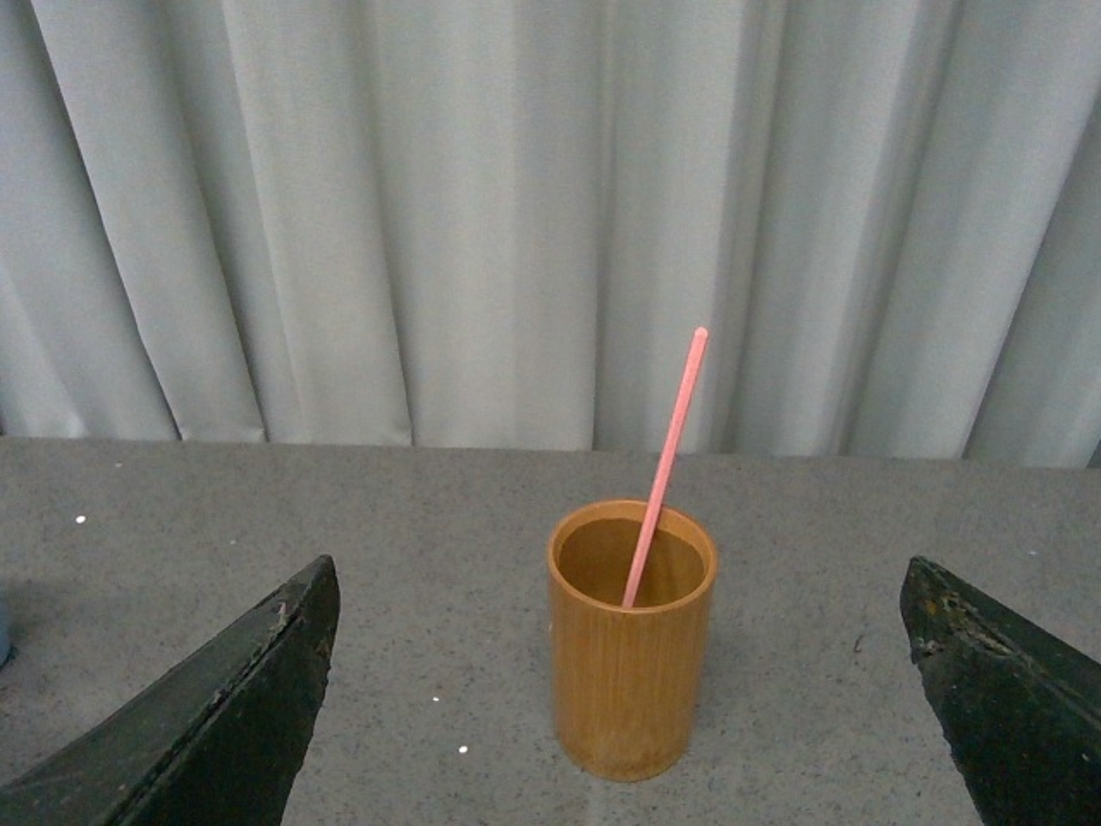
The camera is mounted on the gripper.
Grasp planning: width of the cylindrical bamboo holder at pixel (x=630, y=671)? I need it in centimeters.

~7.4 cm

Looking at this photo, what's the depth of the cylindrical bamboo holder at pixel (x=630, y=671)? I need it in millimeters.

~322 mm

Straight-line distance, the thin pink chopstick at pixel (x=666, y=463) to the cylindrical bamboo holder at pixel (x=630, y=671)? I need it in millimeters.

~104 mm

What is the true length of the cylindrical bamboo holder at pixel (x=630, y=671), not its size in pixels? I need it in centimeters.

~14.9 cm

